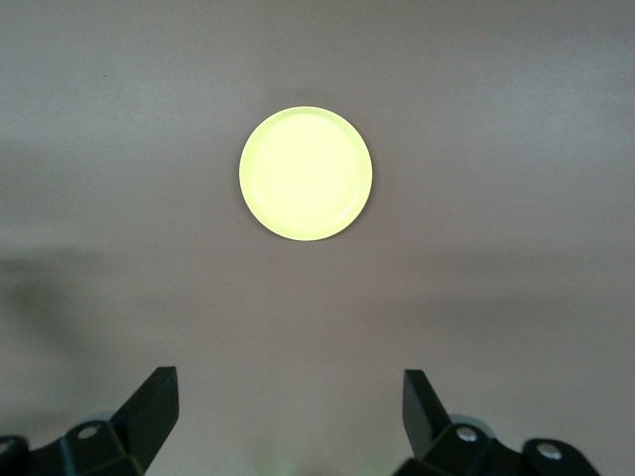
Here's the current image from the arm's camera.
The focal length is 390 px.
Please compute the straight-line distance between the yellow plate at (306, 174) and point (235, 236).
A: 677mm
B: 399mm
C: 235mm
D: 138mm
Answer: D: 138mm
Which lies at a shorter distance from the camera: point (165, 452) or the yellow plate at (306, 174)?
A: point (165, 452)
B: the yellow plate at (306, 174)
Answer: B: the yellow plate at (306, 174)
What distance separates point (168, 129) from the camera?
A: 278mm
B: 143mm
C: 74mm
D: 540mm
Answer: D: 540mm
From the camera, how far is point (235, 236)?
A: 5247mm
B: 2498mm
C: 1189mm
D: 566mm
Answer: D: 566mm
